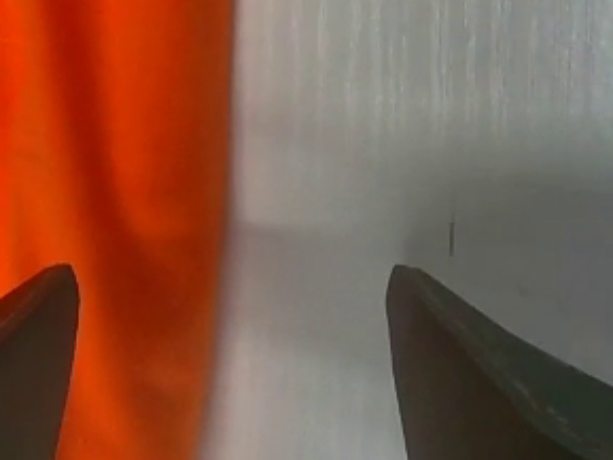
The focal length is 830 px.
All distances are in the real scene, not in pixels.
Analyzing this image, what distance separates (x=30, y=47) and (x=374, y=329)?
0.092 metres

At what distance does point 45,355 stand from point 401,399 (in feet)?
0.191

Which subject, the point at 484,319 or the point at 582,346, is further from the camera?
the point at 582,346

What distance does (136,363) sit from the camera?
17.7cm

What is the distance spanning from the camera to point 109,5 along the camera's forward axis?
160mm

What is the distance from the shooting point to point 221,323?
18.5cm

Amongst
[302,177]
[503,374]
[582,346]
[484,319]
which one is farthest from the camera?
[302,177]

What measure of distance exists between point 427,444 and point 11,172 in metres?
0.108

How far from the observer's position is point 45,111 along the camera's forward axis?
6.70 inches

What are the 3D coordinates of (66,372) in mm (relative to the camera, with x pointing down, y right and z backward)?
(24, -41, -139)

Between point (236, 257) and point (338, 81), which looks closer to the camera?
point (338, 81)

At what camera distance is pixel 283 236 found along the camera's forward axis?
6.75 inches

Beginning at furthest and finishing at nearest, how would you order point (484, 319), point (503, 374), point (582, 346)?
point (582, 346) → point (484, 319) → point (503, 374)

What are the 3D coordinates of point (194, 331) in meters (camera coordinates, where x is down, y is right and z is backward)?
(0.022, -0.024, -0.178)

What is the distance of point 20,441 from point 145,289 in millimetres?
68

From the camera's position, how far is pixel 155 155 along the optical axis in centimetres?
16.8

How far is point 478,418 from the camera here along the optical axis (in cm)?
9.8

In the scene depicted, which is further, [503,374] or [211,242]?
[211,242]

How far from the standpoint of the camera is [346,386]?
0.173 metres

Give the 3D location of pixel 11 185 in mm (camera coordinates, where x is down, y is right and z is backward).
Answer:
(-10, -65, -178)

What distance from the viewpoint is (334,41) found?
0.509 feet

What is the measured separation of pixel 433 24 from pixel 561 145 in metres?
0.030

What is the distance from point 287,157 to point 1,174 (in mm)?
66
